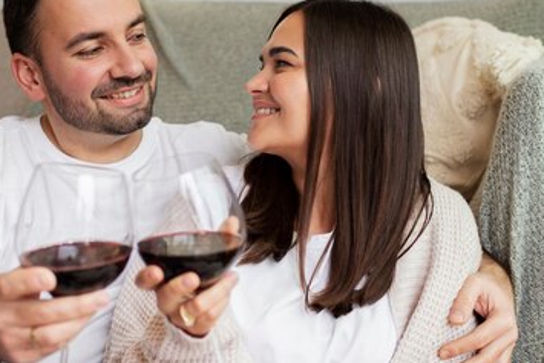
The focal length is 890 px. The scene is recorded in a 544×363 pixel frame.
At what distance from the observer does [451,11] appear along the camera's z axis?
83.9 inches

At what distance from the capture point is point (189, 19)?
7.60ft

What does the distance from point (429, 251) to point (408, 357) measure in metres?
0.16

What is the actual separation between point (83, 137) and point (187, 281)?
2.12 ft

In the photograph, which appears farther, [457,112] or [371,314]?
[457,112]

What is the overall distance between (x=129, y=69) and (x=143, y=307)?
409 millimetres

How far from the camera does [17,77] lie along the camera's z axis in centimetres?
154

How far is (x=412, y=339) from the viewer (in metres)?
1.20

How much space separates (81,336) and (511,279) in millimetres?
661

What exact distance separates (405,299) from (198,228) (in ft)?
1.64

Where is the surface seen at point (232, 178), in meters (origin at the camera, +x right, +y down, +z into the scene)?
(-0.06, 0.00, 1.43)

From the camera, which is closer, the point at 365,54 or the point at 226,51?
the point at 365,54

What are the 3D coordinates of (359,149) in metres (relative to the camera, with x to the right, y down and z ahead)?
(0.12, -0.05, 1.28)

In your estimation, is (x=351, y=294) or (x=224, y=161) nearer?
(x=351, y=294)

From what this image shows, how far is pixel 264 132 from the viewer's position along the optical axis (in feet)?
4.20

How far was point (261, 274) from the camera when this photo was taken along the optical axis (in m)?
1.28

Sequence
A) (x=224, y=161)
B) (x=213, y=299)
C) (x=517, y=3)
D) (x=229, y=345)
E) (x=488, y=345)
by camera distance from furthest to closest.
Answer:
1. (x=517, y=3)
2. (x=224, y=161)
3. (x=488, y=345)
4. (x=229, y=345)
5. (x=213, y=299)

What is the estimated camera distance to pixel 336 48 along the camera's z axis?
127 cm

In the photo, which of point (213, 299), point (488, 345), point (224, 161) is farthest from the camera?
point (224, 161)

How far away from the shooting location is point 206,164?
86cm

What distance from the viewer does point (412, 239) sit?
50.8 inches

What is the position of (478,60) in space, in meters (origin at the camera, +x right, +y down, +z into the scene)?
(0.39, -0.23, 1.71)

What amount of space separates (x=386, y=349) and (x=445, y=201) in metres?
0.25
